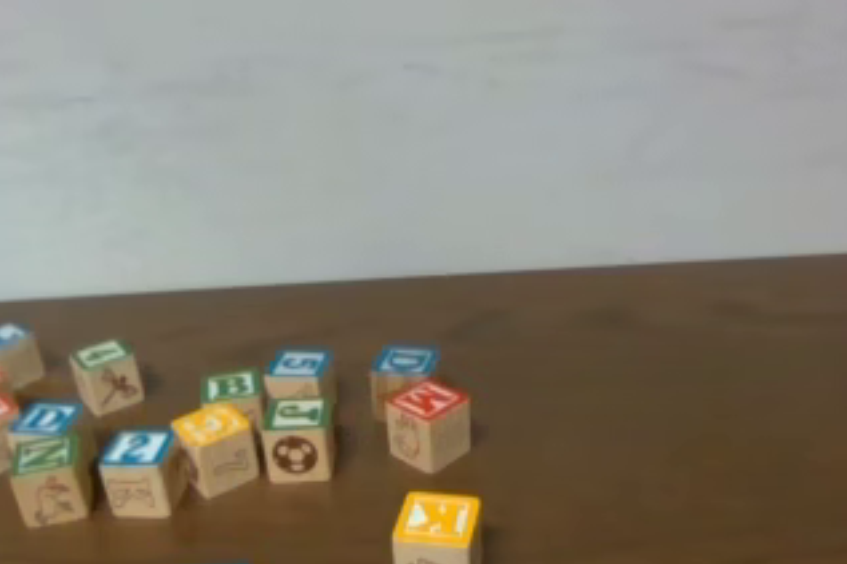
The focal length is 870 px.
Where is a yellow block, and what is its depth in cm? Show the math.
Pixel: (442, 517)
Opposite edges: (401, 515), (480, 523)
Size in pixels = √((480 - 401)² + (523 - 515)²) = 79 px
Actual size ≈ 3.1 cm
Depth = focal length · actual size / size in pixels = 870 · 3.1 / 79 = 34.1 cm
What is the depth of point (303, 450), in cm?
40.8
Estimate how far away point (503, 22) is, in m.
0.530
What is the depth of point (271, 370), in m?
0.452
